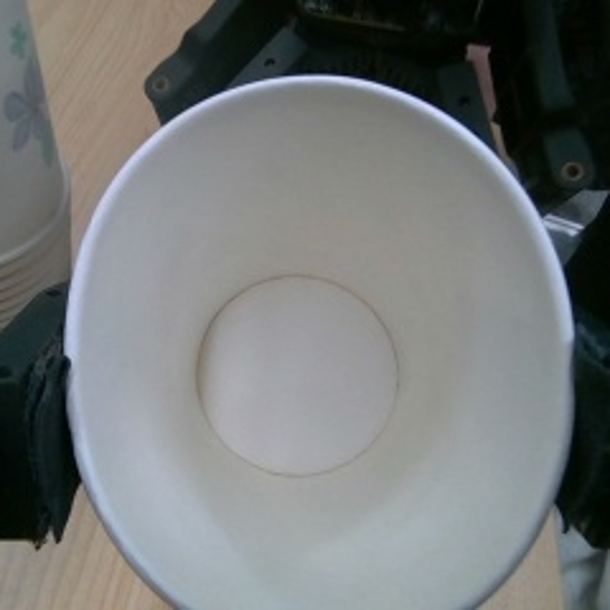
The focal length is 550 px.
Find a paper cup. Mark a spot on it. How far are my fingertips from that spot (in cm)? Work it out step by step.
Where the fingertips would meet: at (283, 342), depth ~ 11.4 cm
Paper cup: at (308, 354), depth ~ 12.7 cm
Forward = object depth - fingertip depth = 12.7 - 11.4 = 1.3 cm
Right of the fingertips ~ 0.7 cm
Down from the fingertips ~ 0.4 cm
Straight-line distance = sqrt(forward**2 + right**2 + down**2) = sqrt(1.3**2 + 0.7**2 + 0.4**2) = 1.5 cm
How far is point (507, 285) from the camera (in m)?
0.084
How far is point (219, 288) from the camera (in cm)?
11.9
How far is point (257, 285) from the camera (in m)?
0.126
